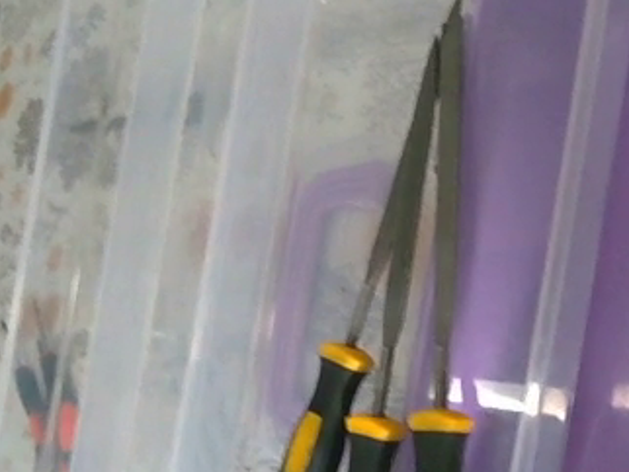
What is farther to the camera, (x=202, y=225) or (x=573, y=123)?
(x=202, y=225)

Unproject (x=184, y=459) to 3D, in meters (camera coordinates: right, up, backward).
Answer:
(-0.035, -0.061, -0.208)

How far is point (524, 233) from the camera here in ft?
0.655

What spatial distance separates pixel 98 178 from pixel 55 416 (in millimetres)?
163

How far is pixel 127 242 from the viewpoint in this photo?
0.841 feet

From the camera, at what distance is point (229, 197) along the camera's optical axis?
211mm

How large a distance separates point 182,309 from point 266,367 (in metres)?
0.125

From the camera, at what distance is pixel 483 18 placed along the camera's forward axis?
0.224 meters

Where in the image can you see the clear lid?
(147,213)

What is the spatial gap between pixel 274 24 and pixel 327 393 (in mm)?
107

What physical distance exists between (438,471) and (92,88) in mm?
444

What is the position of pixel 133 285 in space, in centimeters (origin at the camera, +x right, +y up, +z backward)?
(-5.9, -1.7, -25.7)

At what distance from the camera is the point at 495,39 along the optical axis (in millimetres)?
220

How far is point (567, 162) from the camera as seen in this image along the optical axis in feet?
0.560

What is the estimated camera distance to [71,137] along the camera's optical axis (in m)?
0.574

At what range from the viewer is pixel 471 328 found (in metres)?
0.205

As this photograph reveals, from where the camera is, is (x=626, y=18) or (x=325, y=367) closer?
(x=626, y=18)

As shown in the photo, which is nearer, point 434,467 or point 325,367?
point 434,467
